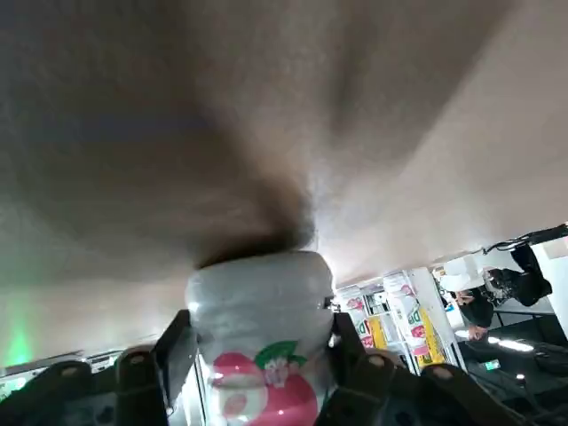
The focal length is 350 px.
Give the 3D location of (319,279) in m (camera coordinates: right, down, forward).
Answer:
(0.012, 0.023, 0.128)

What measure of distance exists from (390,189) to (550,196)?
18.8 cm

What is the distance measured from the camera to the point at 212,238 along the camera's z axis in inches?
4.25

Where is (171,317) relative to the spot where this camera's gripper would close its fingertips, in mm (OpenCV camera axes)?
(-112, 54, 206)

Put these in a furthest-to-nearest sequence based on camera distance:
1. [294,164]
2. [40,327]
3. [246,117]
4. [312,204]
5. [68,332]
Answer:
[68,332]
[40,327]
[312,204]
[294,164]
[246,117]

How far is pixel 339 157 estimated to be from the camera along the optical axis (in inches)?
2.84

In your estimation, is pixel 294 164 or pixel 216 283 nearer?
pixel 294 164

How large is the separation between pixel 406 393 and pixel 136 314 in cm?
22.0

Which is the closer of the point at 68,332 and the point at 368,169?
the point at 368,169

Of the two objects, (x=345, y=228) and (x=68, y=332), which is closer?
(x=345, y=228)

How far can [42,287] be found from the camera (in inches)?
4.48

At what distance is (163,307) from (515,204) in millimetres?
253

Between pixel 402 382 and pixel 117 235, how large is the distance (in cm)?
9.1

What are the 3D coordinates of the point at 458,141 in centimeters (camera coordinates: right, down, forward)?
(4.1, -1.8, 8.1)

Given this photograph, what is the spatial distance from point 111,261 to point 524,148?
0.418 ft

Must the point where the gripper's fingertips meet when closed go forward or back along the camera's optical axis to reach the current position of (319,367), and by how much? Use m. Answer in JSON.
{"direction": "back", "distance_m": 0.036}

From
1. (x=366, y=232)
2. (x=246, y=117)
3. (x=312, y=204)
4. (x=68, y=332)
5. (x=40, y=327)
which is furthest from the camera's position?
(x=68, y=332)

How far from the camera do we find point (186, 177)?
0.207 feet

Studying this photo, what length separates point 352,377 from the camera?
9.7cm

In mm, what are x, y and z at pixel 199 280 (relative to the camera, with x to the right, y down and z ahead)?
(-30, 21, 119)

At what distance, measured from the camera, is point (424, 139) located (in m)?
0.074

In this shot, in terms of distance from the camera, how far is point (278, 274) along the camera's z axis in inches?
4.72

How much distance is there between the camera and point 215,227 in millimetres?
98

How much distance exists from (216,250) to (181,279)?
0.155 ft

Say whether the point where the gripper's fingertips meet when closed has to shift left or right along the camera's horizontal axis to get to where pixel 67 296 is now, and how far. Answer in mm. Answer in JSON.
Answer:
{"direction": "left", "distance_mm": 79}

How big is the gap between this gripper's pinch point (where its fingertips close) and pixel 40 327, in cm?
14.4

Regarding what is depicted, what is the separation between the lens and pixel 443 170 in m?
0.102
